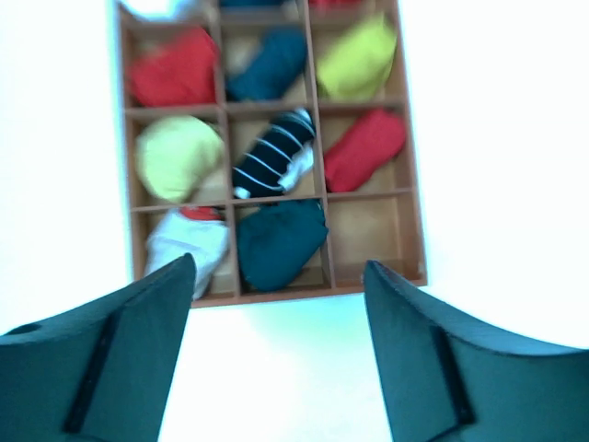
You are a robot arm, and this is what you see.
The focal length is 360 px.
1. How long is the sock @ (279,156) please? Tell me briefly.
Along its longest axis, the sock @ (279,156) measures 9.0 cm.
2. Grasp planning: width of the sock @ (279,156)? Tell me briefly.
The breadth of the sock @ (279,156) is about 5.6 cm.
